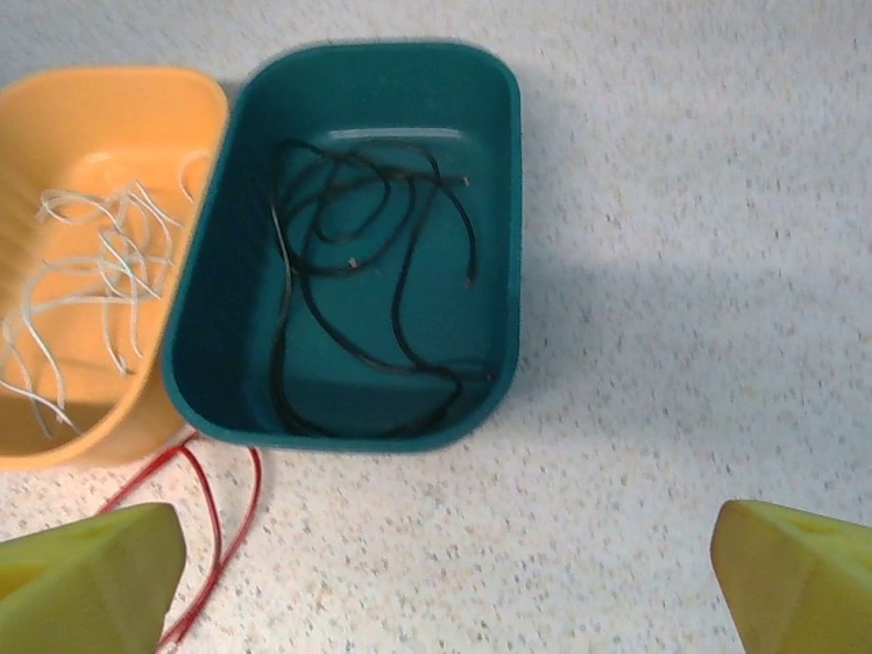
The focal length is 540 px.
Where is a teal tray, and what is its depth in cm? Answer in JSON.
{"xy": [450, 96], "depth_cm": 33.7}
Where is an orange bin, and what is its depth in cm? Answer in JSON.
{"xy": [83, 130], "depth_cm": 35.7}
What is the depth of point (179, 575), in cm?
9.4
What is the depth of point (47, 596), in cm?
6.4
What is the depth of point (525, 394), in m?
0.29
